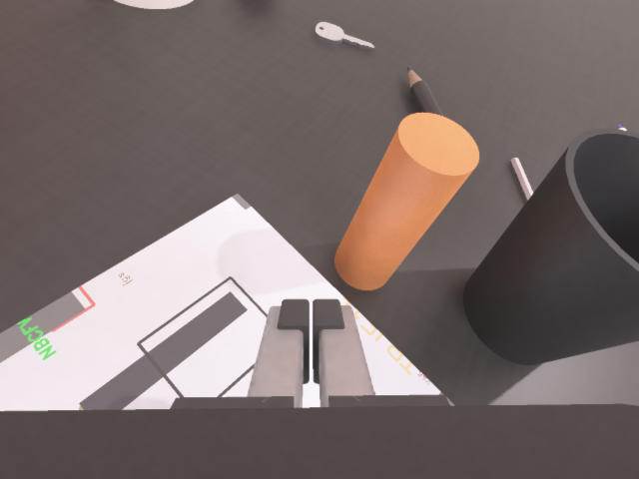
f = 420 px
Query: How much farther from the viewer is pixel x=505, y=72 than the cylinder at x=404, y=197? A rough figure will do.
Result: 21 cm
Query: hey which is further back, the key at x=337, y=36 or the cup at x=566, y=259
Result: the key
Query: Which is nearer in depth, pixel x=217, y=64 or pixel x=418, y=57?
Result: pixel x=217, y=64
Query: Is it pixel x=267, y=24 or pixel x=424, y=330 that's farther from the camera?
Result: pixel x=267, y=24
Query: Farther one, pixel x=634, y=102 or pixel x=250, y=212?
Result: pixel x=634, y=102
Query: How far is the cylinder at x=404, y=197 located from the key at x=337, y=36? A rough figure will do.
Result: 22 cm
